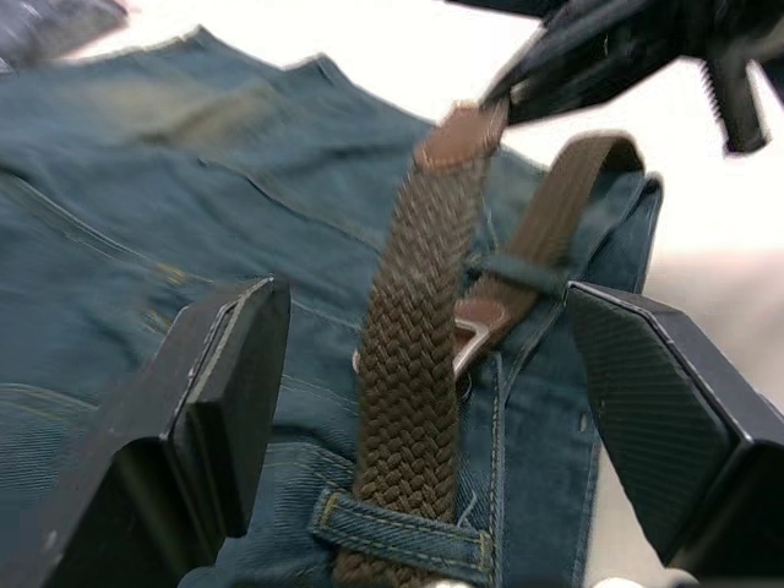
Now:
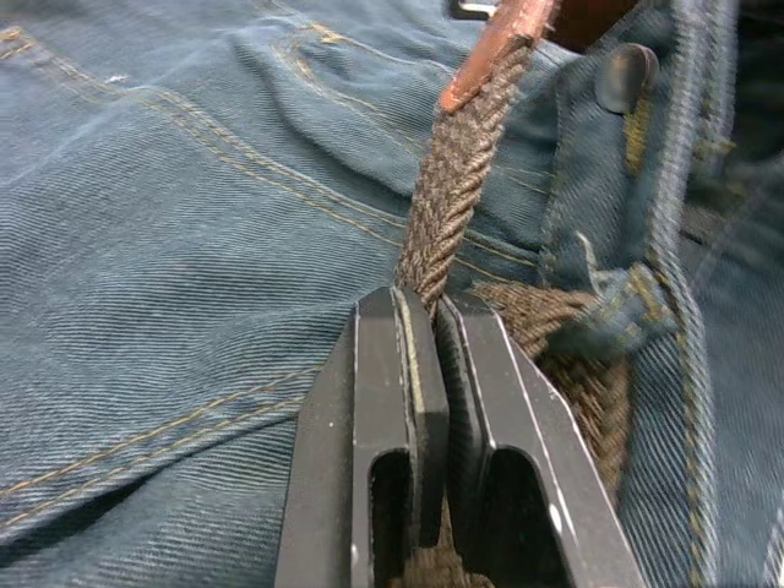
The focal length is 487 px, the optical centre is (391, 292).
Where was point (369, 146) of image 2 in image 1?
hidden
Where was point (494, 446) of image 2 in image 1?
out of view
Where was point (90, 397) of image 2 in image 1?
out of view
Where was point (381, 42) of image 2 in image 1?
[221, 271]
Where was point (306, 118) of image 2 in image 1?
hidden
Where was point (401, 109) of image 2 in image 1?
hidden
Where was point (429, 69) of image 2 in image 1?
hidden
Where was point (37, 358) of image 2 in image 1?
out of view
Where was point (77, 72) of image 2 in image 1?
out of view
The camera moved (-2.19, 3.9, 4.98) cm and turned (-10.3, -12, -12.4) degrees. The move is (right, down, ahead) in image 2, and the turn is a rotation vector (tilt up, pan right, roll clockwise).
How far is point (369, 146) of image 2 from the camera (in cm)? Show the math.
Same point in image 1: hidden, so can't triangulate
Depth by eye ~ 15.9 cm
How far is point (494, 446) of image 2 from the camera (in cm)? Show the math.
Same point in image 1: out of view, so can't triangulate
Depth by eye ~ 5.8 cm
